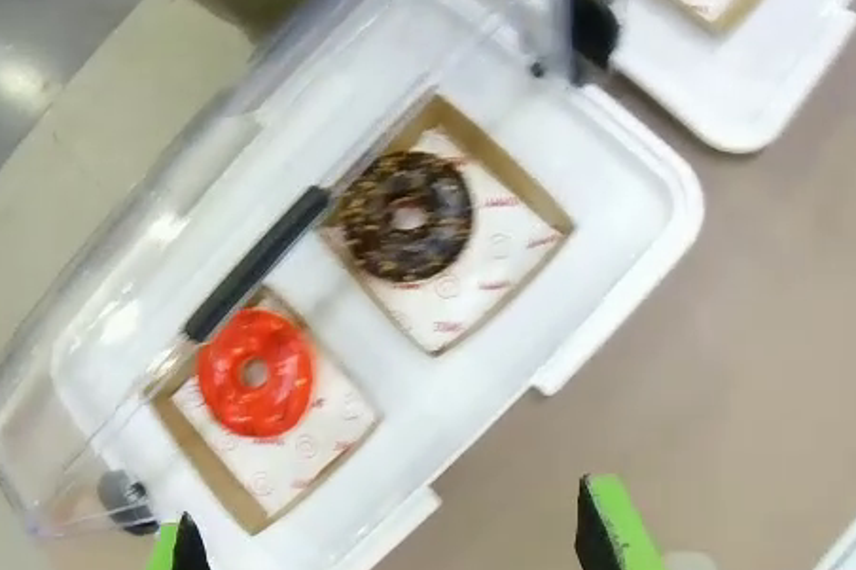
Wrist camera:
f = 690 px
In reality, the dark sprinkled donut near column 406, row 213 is 9.3 cm wide.
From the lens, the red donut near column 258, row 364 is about 48.8 cm away.
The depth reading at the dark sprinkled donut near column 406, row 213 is 46.9 cm.
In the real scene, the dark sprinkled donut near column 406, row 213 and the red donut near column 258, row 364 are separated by 15.0 cm, point to point.
